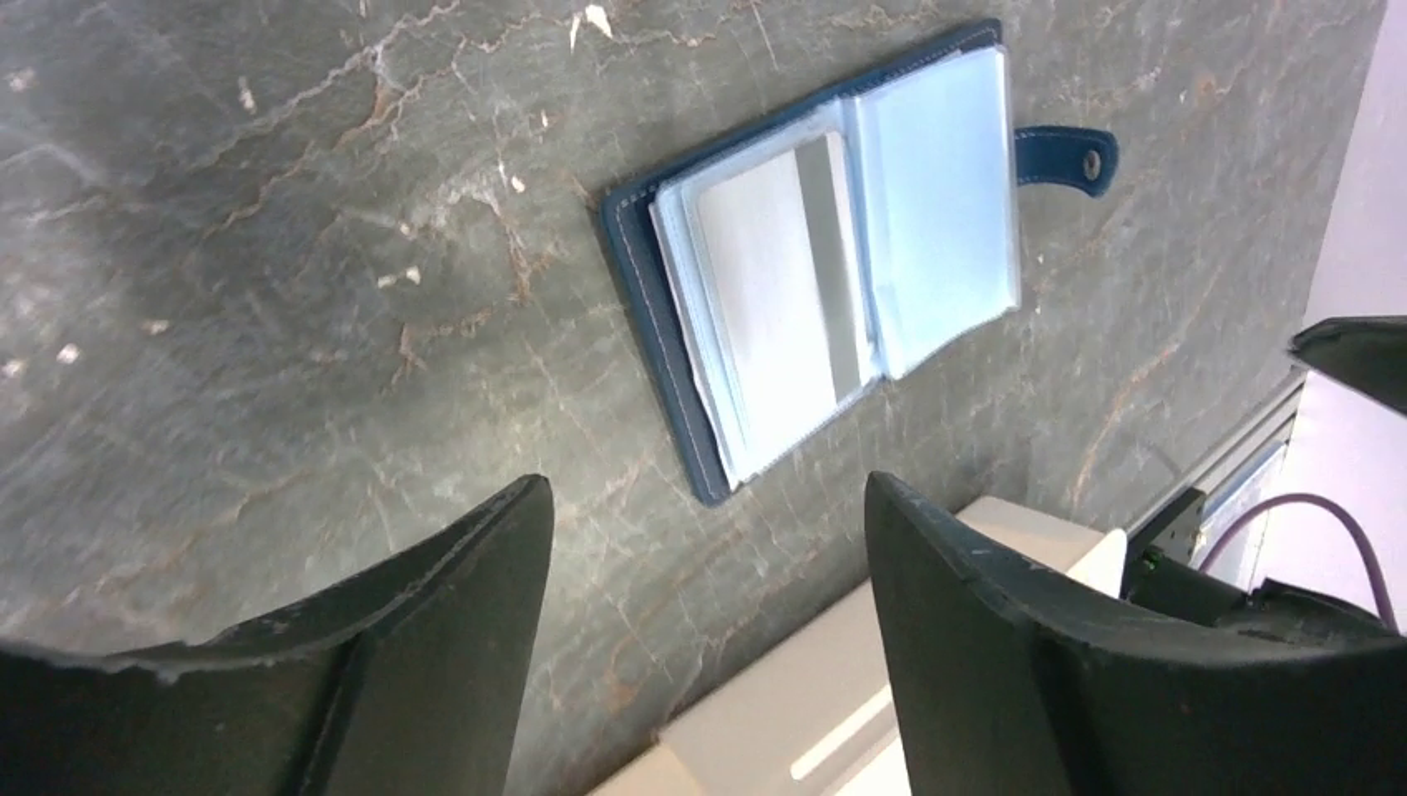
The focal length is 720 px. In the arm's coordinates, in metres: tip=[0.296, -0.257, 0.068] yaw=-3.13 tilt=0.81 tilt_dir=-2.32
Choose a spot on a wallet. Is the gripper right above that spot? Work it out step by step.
Wallet: at (818, 244)
Where the gripper would land: (582, 413)
Gap right in the image ≈ 0.073 m
Gap up in the image ≈ 0.041 m
Image right, in the arm's axes = (cos(yaw), sin(yaw)) = (cos(-3.13), sin(-3.13)) = (-1.000, -0.012)
Image up, in the arm's axes = (-sin(yaw), cos(yaw)) = (0.012, -1.000)
Move = gap right × image right + gap up × image up = 0.073 × (-1.000, -0.012) + 0.041 × (0.012, -1.000) = (-0.073, -0.042) m
Goal = tip + move = (0.296, -0.257) + (-0.073, -0.042) = (0.223, -0.299) m
Length of the move = √((-0.073)² + (-0.042)²) = 0.084 m
Lined up (within 0.02 m)? 0.084 ≥ 0.02, so no
